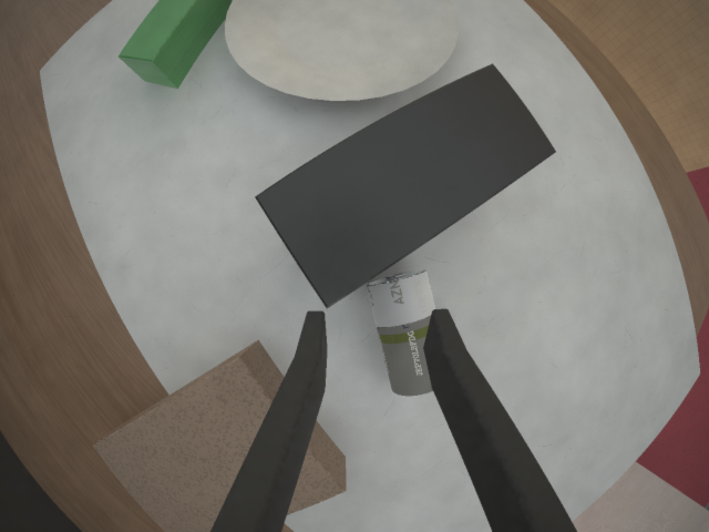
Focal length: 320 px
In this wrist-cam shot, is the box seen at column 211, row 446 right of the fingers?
nope
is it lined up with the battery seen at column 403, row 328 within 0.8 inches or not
nope
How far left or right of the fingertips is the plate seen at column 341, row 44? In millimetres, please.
It's 14 millimetres to the left.
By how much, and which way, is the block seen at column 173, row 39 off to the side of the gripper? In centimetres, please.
12.1 centimetres to the left, approximately.
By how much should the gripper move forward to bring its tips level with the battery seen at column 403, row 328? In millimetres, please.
29 millimetres ahead.
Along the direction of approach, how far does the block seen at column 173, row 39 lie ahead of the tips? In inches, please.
Something like 5.0 inches.
